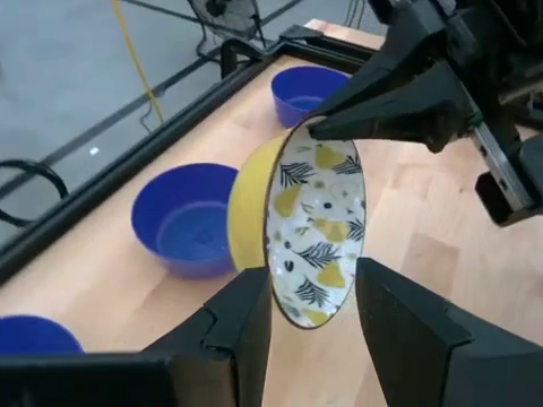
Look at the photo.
The spot at (494,286) — depth? Answer in inches. Round it. Tell me briefly.

14 inches or so.

Would you say the spot at (333,189) sits under 20 inches away from the camera?

Yes.

Estimate depth: the spot at (212,283). Answer in inches. Round it. Tell me briefly.

Around 13 inches.

What's the z-distance of the spot at (132,34) from the camera? Answer in inches. Round it. Answer in a sentence.

It's about 109 inches away.

